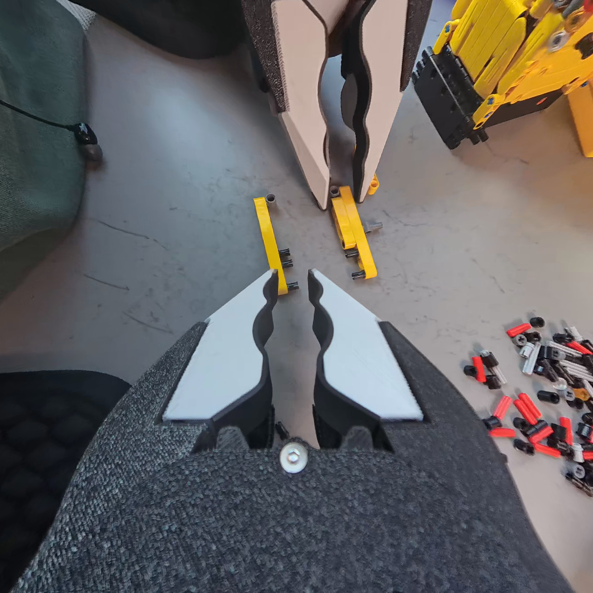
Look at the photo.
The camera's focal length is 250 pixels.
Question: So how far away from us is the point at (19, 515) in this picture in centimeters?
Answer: 11.9 centimetres

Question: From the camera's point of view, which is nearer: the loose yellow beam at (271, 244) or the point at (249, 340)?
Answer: the point at (249, 340)

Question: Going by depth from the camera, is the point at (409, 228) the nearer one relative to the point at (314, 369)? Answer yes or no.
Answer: no

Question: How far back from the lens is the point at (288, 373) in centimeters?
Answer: 16.0 centimetres

